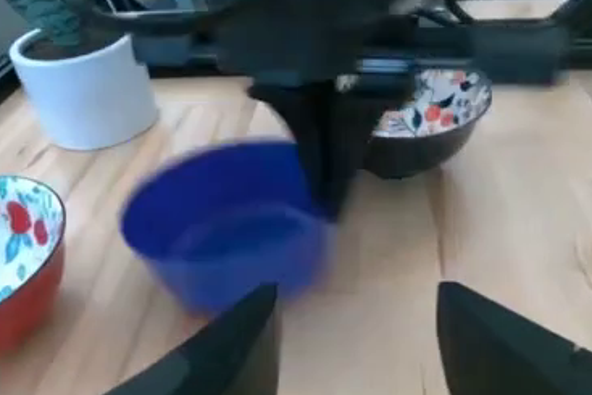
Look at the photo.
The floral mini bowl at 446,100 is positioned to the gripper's right.
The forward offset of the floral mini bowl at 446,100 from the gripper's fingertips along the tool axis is 0.284 m.
